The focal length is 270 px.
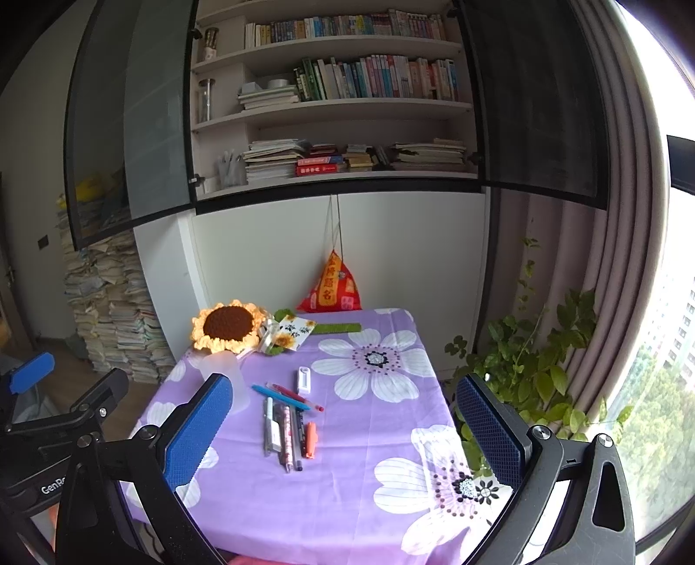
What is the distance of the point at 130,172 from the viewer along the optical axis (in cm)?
67.5

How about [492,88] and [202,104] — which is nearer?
[492,88]

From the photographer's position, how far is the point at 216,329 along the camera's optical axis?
0.580m

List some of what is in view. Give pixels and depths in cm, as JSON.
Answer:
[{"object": "plant", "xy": [534, 360], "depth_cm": 55.9}]

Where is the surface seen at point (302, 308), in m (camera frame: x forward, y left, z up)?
(0.845, 0.134, -0.037)

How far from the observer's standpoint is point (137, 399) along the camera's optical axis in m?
1.051

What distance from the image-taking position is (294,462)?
0.336 meters

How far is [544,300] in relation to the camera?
0.649 metres

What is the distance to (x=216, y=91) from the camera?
687mm

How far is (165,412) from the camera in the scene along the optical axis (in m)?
0.409

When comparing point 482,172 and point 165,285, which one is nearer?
point 482,172

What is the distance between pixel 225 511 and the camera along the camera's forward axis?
25.0cm

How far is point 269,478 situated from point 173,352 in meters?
0.937

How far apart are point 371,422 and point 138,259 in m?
1.096

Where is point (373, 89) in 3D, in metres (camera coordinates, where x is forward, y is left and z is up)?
(0.780, -0.107, 0.777)

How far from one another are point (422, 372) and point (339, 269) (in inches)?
16.94

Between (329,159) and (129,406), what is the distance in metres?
1.522

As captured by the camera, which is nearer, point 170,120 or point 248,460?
point 248,460
